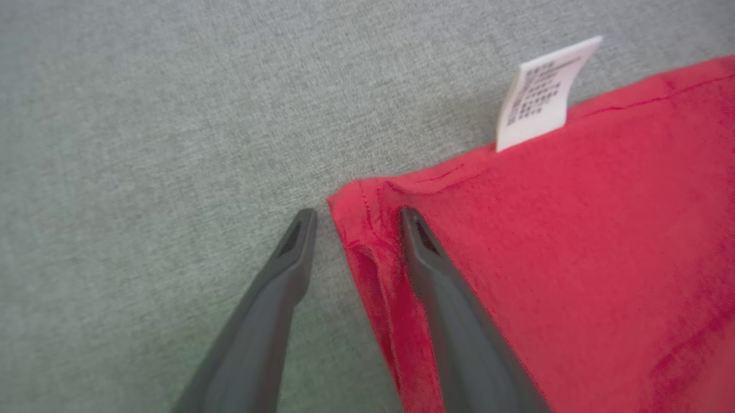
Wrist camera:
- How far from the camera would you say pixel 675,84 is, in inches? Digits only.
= 4.1
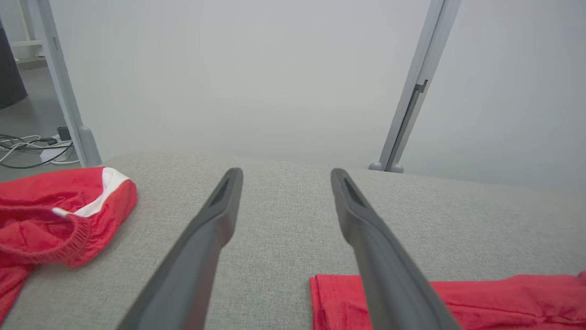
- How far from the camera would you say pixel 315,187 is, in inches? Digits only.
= 14.2
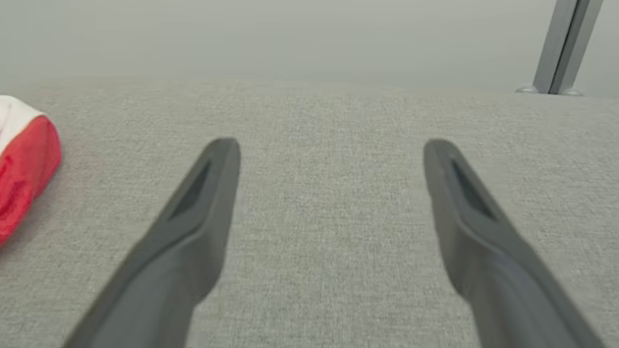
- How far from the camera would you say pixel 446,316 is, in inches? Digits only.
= 8.8
